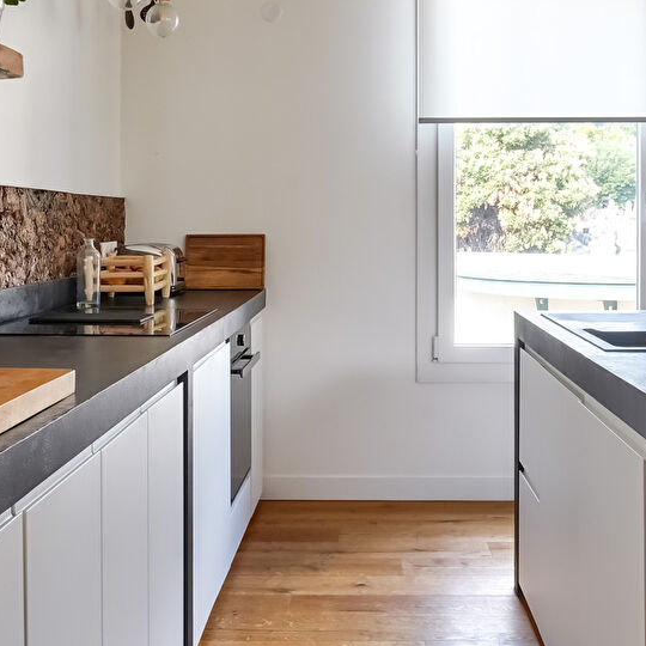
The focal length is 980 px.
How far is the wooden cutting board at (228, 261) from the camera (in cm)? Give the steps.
Endpoints: (184, 262), (265, 262)
Real size ≈ 34.1 cm
Size in the image = 265 - 184 = 81 px
Distance from the camera = focal length · real size / size in the image = 980 · 34.1 / 81 = 412.6 cm
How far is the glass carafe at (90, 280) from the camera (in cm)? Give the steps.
Endpoints: (89, 238), (87, 313)
Real size ≈ 25.6 cm
Size in the image = √((89 - 87)² + (313 - 238)²) = 75 px
Distance from the camera = focal length · real size / size in the image = 980 · 25.6 / 75 = 334.5 cm
